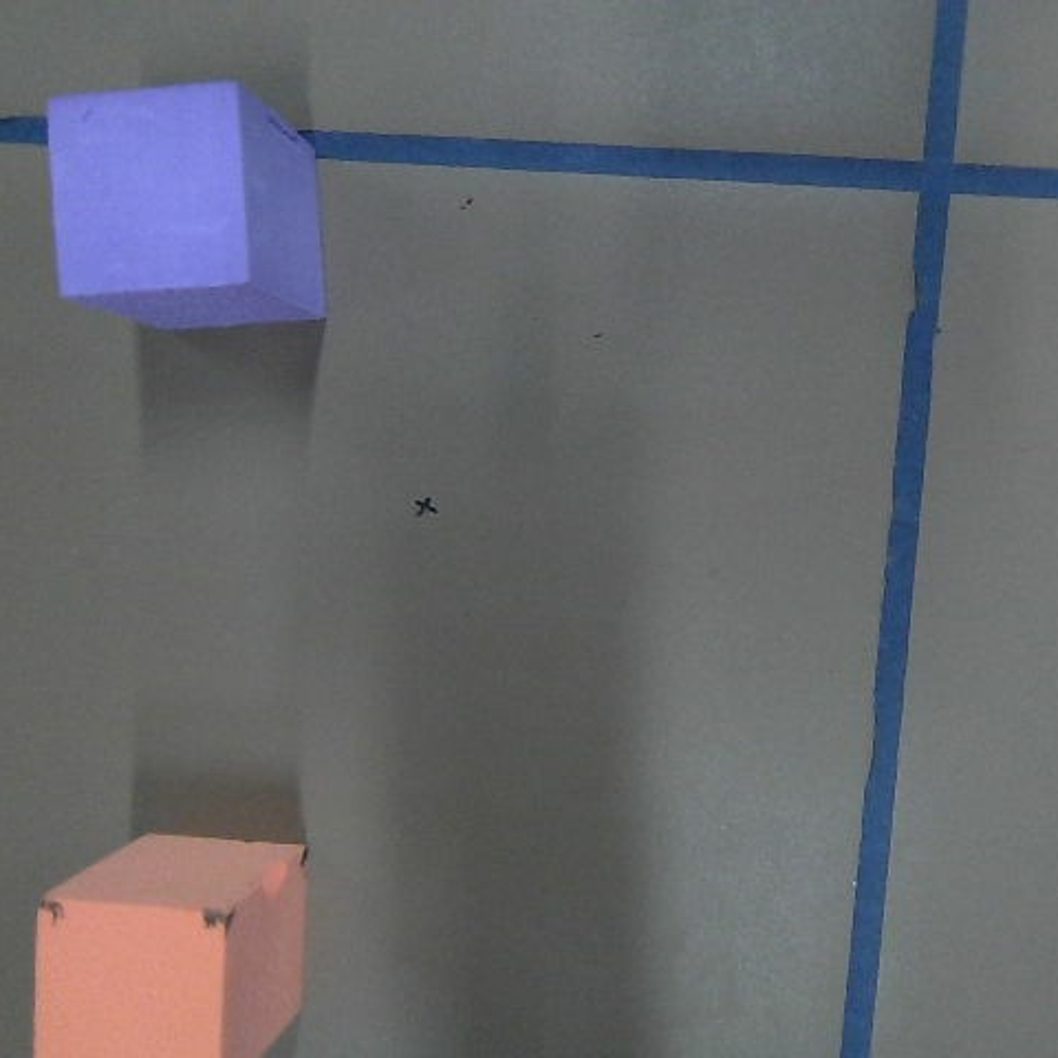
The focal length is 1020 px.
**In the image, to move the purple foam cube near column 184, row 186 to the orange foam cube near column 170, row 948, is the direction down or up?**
down

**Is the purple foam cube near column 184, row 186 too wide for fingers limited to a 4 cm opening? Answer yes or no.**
yes

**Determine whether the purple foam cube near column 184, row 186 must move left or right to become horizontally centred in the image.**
right

